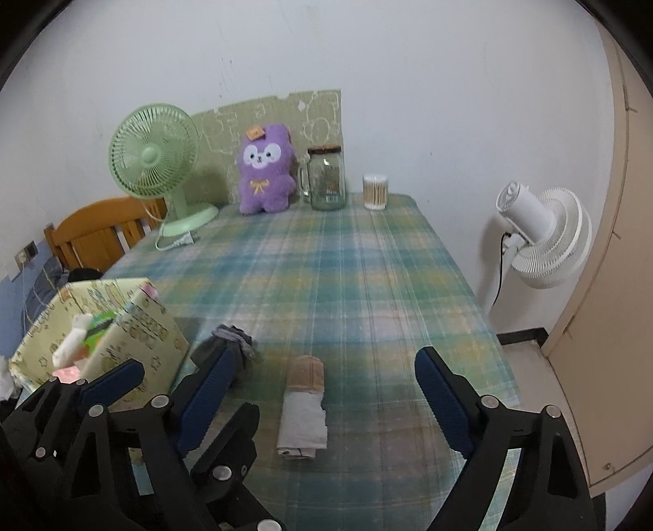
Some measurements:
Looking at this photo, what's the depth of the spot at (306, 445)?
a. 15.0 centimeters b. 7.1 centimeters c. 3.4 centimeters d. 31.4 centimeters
a.
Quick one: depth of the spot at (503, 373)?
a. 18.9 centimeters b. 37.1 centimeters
a.
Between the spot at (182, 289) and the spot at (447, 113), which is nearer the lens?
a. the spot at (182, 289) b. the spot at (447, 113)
a.
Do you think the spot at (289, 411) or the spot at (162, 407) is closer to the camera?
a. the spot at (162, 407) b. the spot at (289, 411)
a.
